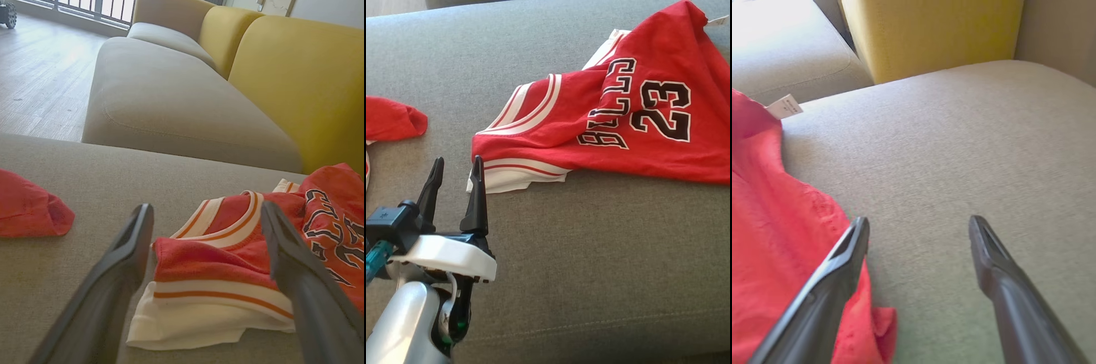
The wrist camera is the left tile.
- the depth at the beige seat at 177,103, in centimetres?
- About 69.1 cm.
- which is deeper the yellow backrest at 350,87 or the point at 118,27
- The point at 118,27.
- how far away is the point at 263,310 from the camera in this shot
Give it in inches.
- About 7.8 in.
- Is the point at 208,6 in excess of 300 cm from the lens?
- No.
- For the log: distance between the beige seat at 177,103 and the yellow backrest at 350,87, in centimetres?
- About 44.6 cm.
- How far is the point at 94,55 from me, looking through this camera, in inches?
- About 90.8 in.
